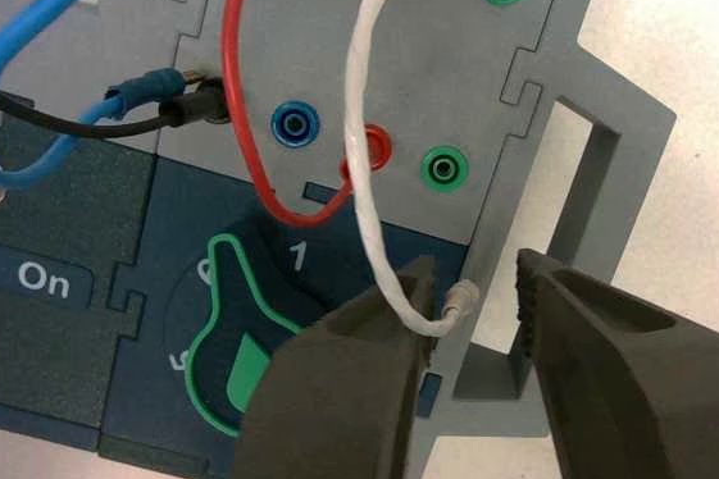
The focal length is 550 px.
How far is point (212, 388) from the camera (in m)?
0.157
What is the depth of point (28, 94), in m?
0.159
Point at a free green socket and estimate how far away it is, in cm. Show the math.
Location: (445, 169)
Endpoints: (421, 169), (468, 169)
Size in pixels = 468 - 421 = 47 px
Real size ≈ 1.4 cm
Distance = focal length × real size / size in pixels = 550 × 1.4 / 47 = 16.4 cm
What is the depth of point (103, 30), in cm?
15.5
